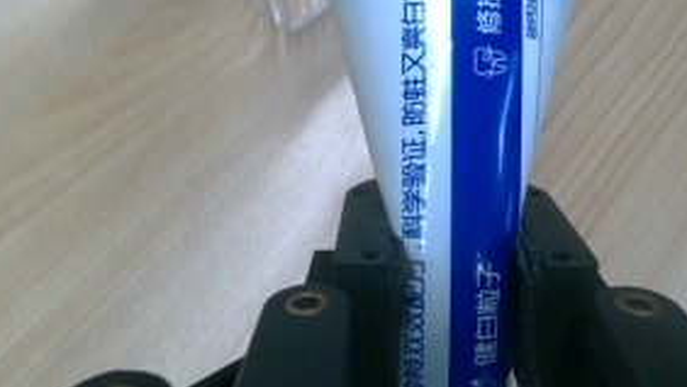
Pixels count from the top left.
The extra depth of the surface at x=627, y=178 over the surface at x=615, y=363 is 128 mm.
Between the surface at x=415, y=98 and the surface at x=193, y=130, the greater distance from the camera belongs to the surface at x=193, y=130.
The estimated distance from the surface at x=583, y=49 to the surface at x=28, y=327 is 224 mm.
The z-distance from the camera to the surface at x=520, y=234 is 88 mm.
